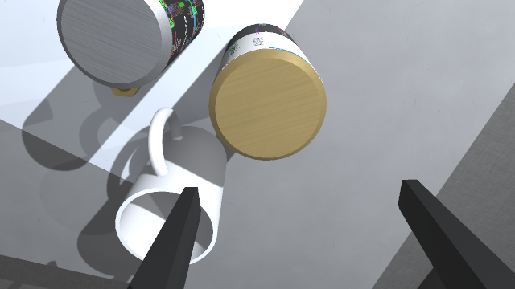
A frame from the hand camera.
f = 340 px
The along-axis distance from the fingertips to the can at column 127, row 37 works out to 76 mm.
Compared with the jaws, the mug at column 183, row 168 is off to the left.
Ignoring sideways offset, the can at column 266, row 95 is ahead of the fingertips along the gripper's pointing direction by 89 mm.
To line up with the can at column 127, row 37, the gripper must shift left.
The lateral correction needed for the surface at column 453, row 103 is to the right.
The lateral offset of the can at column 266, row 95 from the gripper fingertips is 8 mm to the left.
